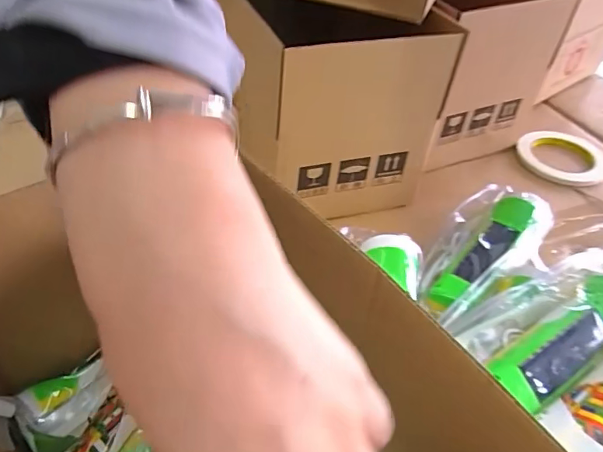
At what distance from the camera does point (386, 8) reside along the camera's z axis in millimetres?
437

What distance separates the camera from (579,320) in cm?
36.0

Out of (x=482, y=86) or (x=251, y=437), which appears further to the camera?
(x=482, y=86)

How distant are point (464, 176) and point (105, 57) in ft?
1.858

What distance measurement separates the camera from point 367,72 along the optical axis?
418mm

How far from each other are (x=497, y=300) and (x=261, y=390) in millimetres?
301

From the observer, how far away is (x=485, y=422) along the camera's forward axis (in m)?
0.195

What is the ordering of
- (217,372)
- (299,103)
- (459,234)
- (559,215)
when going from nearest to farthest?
(217,372)
(299,103)
(459,234)
(559,215)

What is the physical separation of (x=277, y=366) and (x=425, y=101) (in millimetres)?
380

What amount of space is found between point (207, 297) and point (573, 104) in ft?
2.624

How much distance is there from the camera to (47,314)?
11.79 inches

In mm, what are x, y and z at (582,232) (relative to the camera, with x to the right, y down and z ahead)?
(313, 7, 553)

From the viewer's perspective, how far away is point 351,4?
1.455 feet

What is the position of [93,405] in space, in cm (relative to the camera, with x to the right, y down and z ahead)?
(-13.6, 11.8, 31.4)

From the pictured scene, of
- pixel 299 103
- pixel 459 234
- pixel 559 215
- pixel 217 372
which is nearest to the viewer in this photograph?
pixel 217 372

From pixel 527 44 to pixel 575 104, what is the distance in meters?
0.285

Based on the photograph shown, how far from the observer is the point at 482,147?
63.2 centimetres

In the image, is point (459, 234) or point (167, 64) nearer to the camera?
point (167, 64)

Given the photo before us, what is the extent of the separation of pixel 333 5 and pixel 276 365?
39.7 cm

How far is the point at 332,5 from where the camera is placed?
0.449m

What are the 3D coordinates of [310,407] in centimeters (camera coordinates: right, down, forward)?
(0.3, 5.4, 14.5)

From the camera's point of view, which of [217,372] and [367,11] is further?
[367,11]

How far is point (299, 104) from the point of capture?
1.388ft
